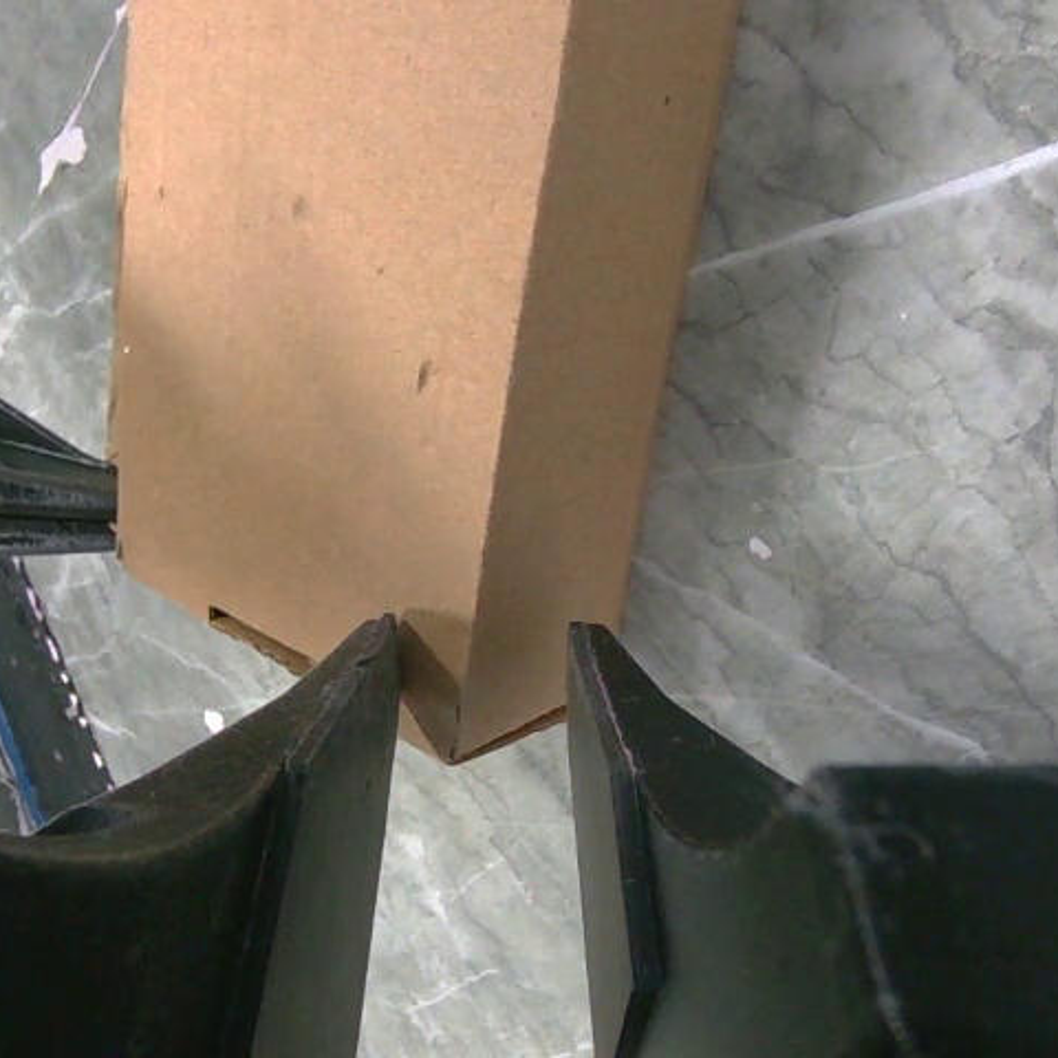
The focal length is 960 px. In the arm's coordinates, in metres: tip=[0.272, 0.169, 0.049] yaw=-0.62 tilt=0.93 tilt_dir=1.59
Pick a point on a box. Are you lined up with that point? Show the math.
Box: at (419, 164)
Where the gripper would land, going straight down: (487, 644)
Offset right in the image ≈ -0.003 m
Offset up in the image ≈ 0.069 m
Image right, in the arm's axes = (cos(yaw), sin(yaw)) = (cos(-0.62), sin(-0.62)) = (0.814, -0.581)
Image up, in the arm's axes = (-sin(yaw), cos(yaw)) = (0.581, 0.814)
Move = offset right × image right + offset up × image up = -0.003 × (0.814, -0.581) + 0.069 × (0.581, 0.814) = (0.038, 0.058) m
Goal = tip + move = (0.272, 0.169) + (0.038, 0.058) = (0.310, 0.227) m
Length of the move = √(0.038² + 0.058²) = 0.069 m
Lined up (within 0.02 m)? 0.069 ≥ 0.02, so no
